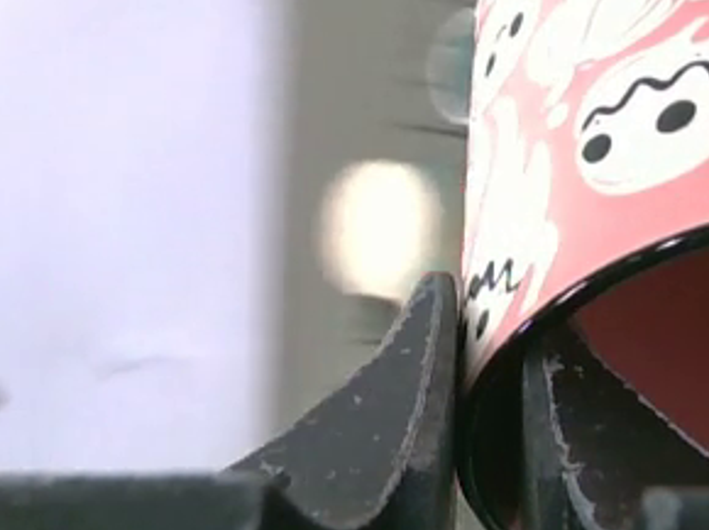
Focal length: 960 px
**The spot at (380, 186) and the spot at (99, 294): which of them is farther from the lens?**
The spot at (99, 294)

**The spot at (397, 199) vs the spot at (226, 125): is the first one nearer the camera? Write 1 for yes and 0 for no.**
1

**Check whether the spot at (226, 387) lies at a greater depth than the spot at (407, 455). Write 1 for yes and 0 for no.**
1

**Compute the depth of the spot at (275, 272) in camera coordinates. (in inches)**
37.2 inches

